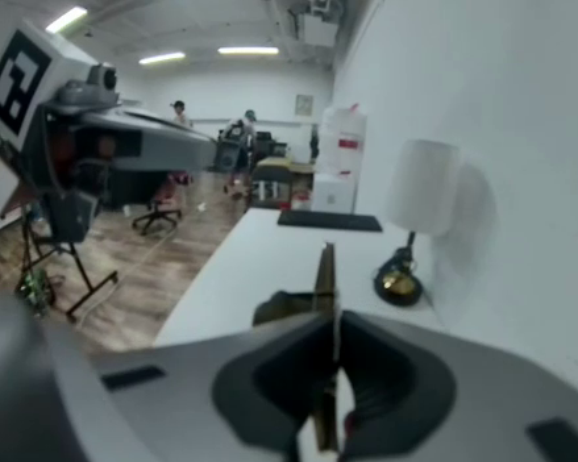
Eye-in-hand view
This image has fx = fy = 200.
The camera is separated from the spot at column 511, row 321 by 0.17 m.
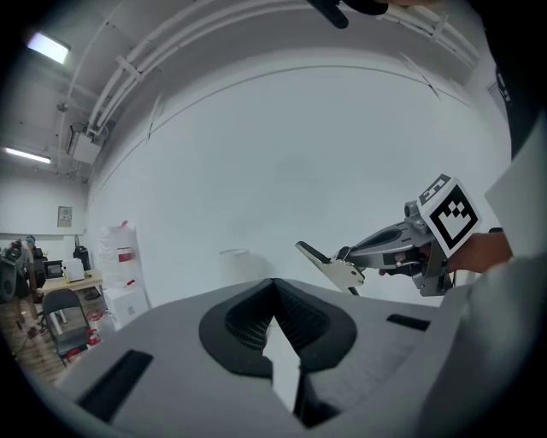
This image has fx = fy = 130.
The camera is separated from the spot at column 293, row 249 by 0.49 m.
